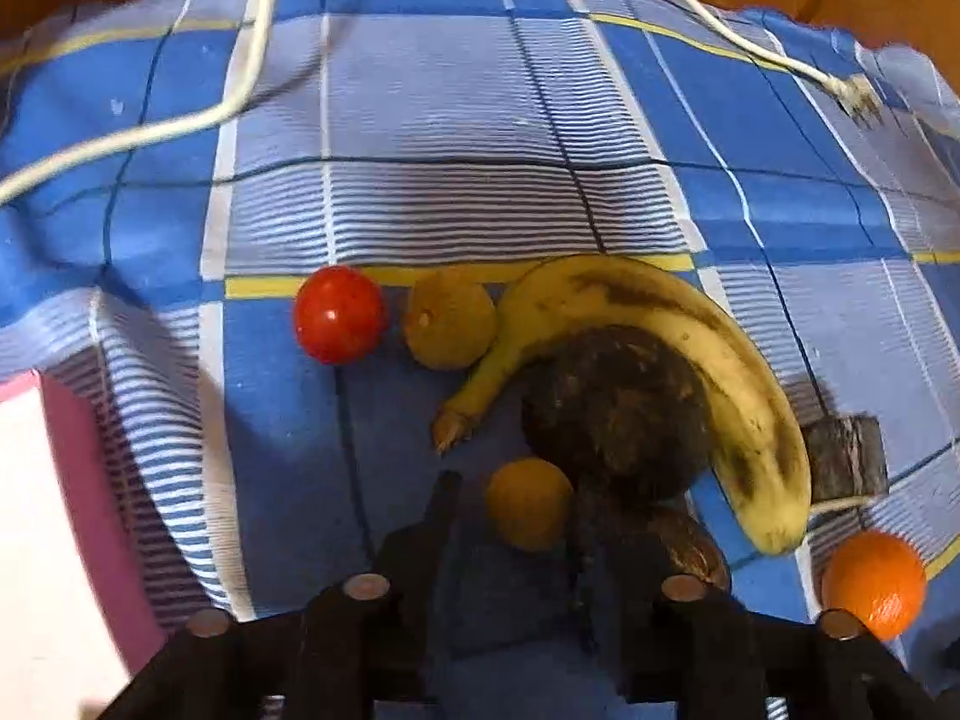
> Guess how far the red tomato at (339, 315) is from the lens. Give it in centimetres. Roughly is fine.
13
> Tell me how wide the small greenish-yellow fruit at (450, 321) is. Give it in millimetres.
25
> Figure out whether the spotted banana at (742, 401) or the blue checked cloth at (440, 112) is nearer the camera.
spotted banana
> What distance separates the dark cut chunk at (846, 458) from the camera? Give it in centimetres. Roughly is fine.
14
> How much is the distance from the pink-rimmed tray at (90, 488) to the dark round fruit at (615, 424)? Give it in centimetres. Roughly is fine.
13
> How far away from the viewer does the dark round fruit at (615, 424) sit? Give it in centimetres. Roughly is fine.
13
